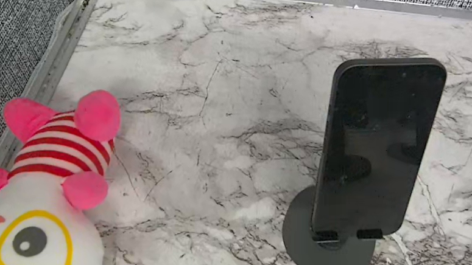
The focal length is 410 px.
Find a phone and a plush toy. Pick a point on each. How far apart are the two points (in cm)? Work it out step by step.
Phone: pixel (374, 152), depth ≈ 28.5 cm
Plush toy: pixel (32, 215), depth ≈ 30.4 cm
Gap in the image plane ≈ 25.2 cm
Depth gap = 30.4 − 28.5 = 1.9 cm
Straight-line distance = √(gap in the image plane² + depth gap²) = √(25.2² + 1.9²) = 25.3 cm
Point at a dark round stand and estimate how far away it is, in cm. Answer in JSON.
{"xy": [326, 256], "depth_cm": 36.6}
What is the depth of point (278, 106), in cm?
46.1
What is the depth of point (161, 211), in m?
0.390
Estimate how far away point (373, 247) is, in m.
0.372
